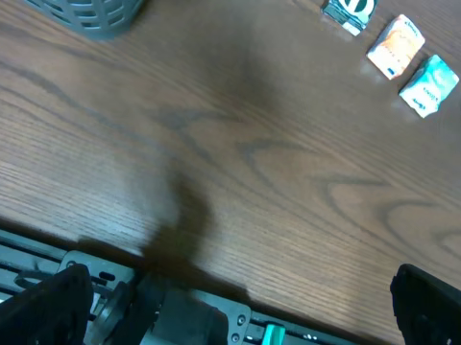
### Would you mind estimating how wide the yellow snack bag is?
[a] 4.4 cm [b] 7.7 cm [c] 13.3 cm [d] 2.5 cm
b

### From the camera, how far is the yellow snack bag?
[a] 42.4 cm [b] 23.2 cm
a

